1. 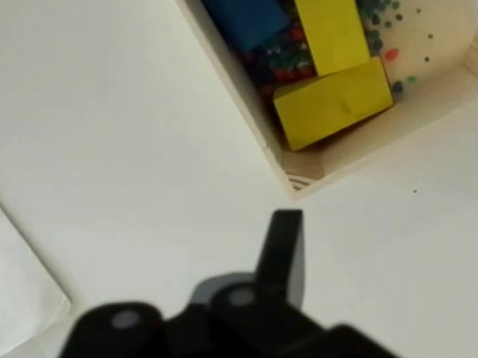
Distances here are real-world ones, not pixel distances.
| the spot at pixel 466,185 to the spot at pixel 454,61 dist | 75 millimeters |
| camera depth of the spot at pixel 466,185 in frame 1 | 368 millimeters |
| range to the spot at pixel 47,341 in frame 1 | 426 millimeters |
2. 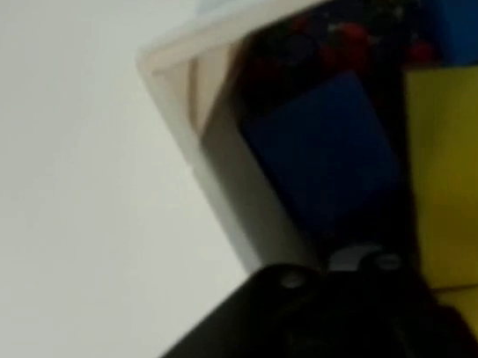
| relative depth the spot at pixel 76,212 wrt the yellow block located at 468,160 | 43 millimeters |
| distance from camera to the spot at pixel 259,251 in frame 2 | 131 millimeters |
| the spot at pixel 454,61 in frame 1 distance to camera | 341 millimeters |
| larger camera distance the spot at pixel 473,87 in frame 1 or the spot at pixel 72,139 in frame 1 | the spot at pixel 72,139 in frame 1 |
